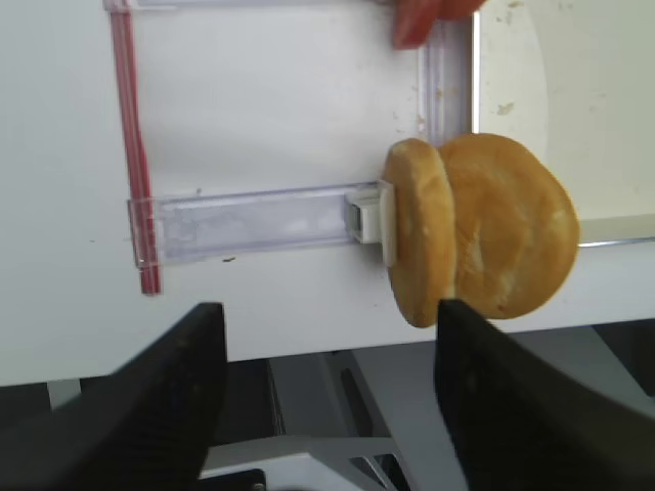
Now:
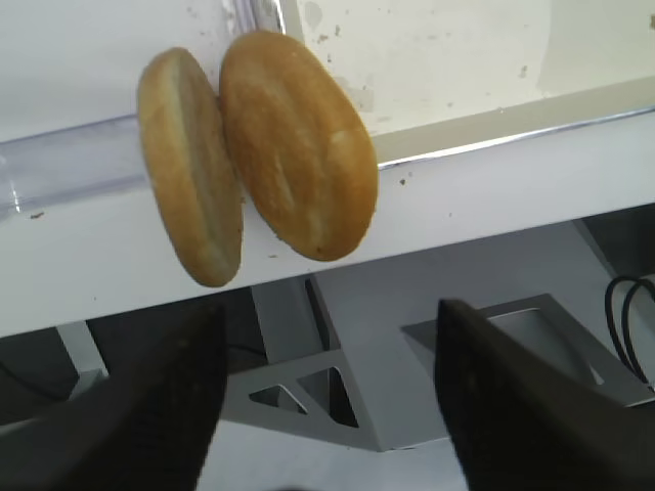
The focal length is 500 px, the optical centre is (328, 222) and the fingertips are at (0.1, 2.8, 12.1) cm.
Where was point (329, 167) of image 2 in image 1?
[543, 237]
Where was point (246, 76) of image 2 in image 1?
[467, 164]
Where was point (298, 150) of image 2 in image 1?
[511, 223]
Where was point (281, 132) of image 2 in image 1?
[494, 208]
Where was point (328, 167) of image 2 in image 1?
[542, 237]
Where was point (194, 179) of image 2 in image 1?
[454, 232]
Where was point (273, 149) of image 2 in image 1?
[476, 222]
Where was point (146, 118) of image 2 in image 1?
[424, 183]
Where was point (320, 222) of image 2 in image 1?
[513, 283]
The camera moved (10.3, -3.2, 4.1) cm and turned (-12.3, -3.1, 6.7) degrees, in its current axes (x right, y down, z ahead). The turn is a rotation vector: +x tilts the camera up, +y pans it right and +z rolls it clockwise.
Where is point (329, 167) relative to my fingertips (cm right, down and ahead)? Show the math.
Same point in image 1: (543, 237)
Lens distortion: small
Without the rotation = (543, 237) rotated by (12.3, 3.1, -6.7) degrees = (575, 99)
Parallax in x = 575 - 329 = 246 px
Pixels from centre = 575 - 328 = 247 px
Depth = (focal length · move right - pixels from centre · move ahead) / parallax = (500 · 10.3 - 247 · 4.1) / 246 = (5150 - 1012.7) / 246 = 4137.3 / 246 = 16.8 cm
Right of the camera = (x - centre x) · depth / focal length = (329 - 328) · 16.8 / 500 = 0.0 cm
Down from the camera = (y - centre y) · depth / focal length = (167 - 222) · 16.8 / 500 = -1.8 cm
From the fingertips = (right, down, depth) - fingertips = (0.0, -1.8, 16.8) - (0.1, 2.8, 12.1) = (-0.1, -4.6, 4.7) cm
Would the fingertips close on that exact spot? no
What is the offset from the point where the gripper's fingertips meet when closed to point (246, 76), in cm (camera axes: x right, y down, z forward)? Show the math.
Same point in image 1: (467, 164)
Lens distortion: small
Without the rotation = (467, 164) rotated by (12.3, 3.1, -6.7) degrees = (490, 30)
Parallax in x = 490 - 246 = 244 px
Pixels from centre = 490 - 328 = 162 px
Depth = (focal length · move right - pixels from centre · move ahead) / parallax = (500 · 10.3 - 162 · 4.1) / 244 = (5150 - 664.2) / 244 = 4485.8 / 244 = 18.4 cm
Right of the camera = (x - centre x) · depth / focal length = (246 - 328) · 18.4 / 500 = -3.0 cm
Down from the camera = (y - centre y) · depth / focal length = (76 - 222) · 18.4 / 500 = -5.4 cm
From the fingertips = (right, down, depth) - fingertips = (-3.0, -5.4, 18.4) - (0.1, 2.8, 12.1) = (-3.1, -8.2, 6.3) cm
Would the fingertips close on that exact spot? no
